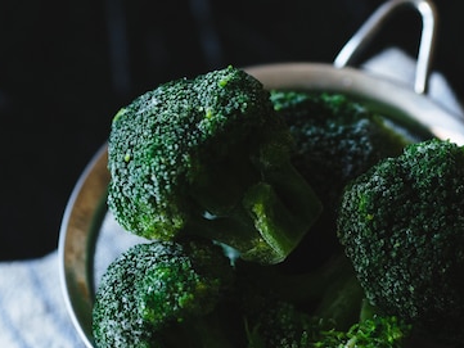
The broccoli stem at column 256, row 208 is how far from the camera? (in cm) Answer in JSON. -> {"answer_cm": 43.8}
I want to know how far the spot at pixel column 309, row 262 is from the spot at pixel column 422, row 308. (in cm) Answer in JSON. -> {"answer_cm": 5.1}
If I'm looking through this camera, how far away is the broccoli floret at column 208, row 167? (in cm) Answer in JSON. -> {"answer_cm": 43.3}
How far is the spot at pixel column 309, row 262 from me, looking through this camera? (in cm) Answer in JSON. -> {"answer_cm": 47.6}
Quick one: depth of the spot at pixel column 422, row 308? (in cm) Answer in JSON. -> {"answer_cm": 44.1}
Tell me how far into the scene the spot at pixel column 156, row 267 sits, measured from the camera. (in cm) Answer in JSON. -> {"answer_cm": 43.7}
